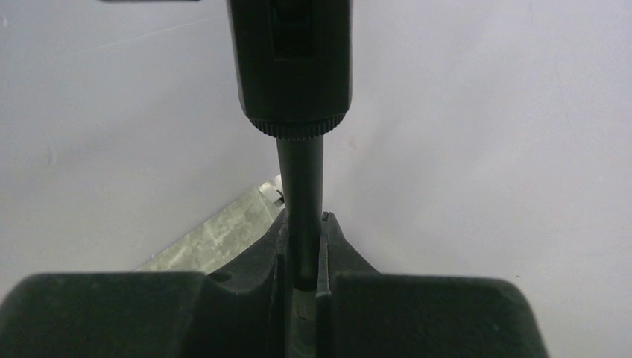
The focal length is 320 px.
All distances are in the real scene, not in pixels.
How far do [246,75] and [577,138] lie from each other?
17.7 cm

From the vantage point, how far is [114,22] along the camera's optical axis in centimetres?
13.9

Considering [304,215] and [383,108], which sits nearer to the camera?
[304,215]

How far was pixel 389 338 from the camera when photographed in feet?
0.10

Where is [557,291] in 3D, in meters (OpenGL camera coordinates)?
(0.159, -0.077, -0.216)

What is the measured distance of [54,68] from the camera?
0.13m

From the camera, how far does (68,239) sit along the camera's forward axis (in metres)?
0.19

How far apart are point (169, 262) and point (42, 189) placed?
0.14 meters

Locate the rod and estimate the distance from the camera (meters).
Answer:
(300, 180), 0.087 meters

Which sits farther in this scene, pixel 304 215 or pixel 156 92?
pixel 156 92

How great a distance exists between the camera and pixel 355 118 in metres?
0.26

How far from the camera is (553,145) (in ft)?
0.56

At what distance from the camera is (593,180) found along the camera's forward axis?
16.8 cm

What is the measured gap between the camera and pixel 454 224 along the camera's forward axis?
0.24m

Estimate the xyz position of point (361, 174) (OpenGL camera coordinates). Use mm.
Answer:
(34, 2, -285)

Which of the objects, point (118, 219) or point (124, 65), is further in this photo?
point (118, 219)

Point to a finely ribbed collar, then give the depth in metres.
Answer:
[298,129], 0.069 metres

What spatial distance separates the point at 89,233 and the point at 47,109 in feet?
0.32

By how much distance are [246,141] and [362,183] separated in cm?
10.7
